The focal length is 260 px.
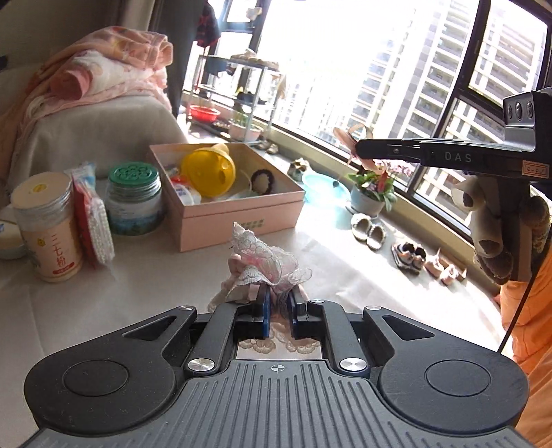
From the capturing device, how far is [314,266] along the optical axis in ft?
1.179

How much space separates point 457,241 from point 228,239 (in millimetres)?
1929

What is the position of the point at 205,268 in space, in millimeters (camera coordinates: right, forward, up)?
(-86, 301, -49)

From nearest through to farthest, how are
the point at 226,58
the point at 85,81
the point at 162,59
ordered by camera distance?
the point at 85,81
the point at 162,59
the point at 226,58

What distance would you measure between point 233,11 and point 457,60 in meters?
2.434

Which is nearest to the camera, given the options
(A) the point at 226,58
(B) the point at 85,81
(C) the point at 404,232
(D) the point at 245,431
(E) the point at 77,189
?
(D) the point at 245,431

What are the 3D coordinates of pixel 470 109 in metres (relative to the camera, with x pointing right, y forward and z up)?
(1.453, 1.369, 0.885)

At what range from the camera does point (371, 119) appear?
2055mm

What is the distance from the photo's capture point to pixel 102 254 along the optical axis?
0.768 feet

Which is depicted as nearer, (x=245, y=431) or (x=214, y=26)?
(x=245, y=431)

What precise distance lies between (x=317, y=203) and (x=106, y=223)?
61.79 inches

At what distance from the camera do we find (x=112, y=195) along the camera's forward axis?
0.835 feet

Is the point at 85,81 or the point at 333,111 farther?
the point at 333,111

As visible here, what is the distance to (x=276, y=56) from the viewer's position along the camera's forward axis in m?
2.200

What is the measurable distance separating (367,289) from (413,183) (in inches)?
70.84

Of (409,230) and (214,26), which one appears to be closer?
(214,26)

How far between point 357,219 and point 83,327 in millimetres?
1567

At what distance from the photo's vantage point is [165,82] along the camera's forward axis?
58.7cm

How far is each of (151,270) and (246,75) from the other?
2.691 meters

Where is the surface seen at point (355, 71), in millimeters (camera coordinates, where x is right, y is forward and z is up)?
(707, 1927, 1396)

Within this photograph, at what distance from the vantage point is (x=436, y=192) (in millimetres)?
1827

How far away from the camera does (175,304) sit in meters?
0.247

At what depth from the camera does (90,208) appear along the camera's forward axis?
0.203 m
